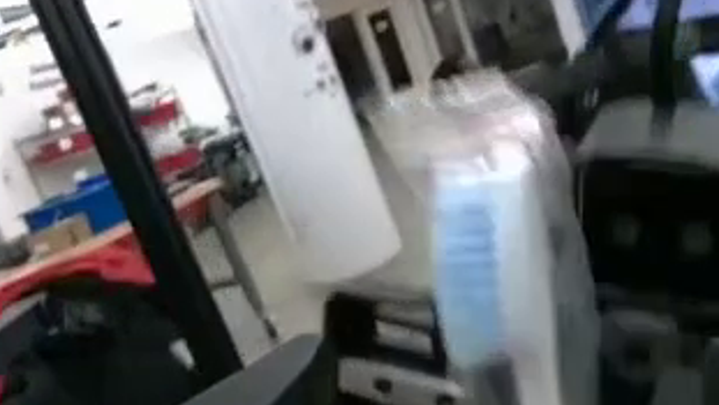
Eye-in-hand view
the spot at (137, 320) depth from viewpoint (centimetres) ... 228
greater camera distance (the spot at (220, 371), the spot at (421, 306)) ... spot at (220, 371)
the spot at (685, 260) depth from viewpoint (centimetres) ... 18
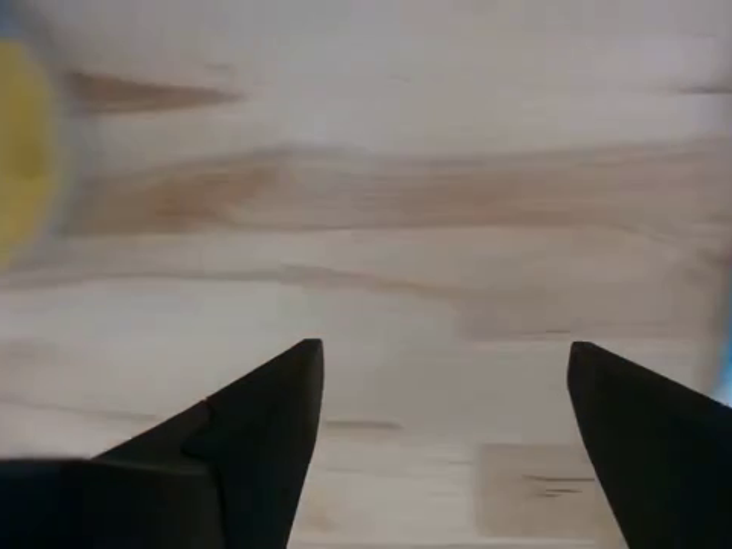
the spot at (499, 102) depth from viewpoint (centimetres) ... 16
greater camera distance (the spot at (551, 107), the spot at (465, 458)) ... spot at (465, 458)
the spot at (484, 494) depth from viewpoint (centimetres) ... 19
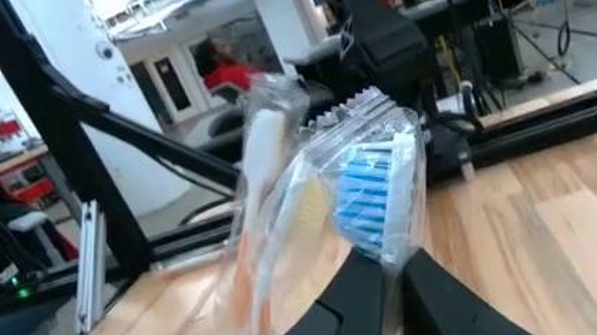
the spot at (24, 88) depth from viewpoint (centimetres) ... 53
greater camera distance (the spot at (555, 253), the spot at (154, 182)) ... spot at (154, 182)
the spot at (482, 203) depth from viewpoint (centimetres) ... 39
